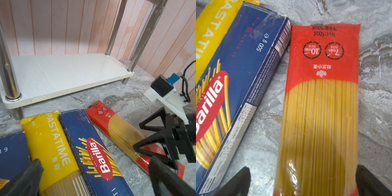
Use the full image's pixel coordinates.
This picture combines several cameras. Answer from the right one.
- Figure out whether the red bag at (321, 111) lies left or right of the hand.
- right
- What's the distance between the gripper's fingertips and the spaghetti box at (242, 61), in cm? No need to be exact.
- 12 cm
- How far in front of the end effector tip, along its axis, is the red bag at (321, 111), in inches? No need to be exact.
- 2 in
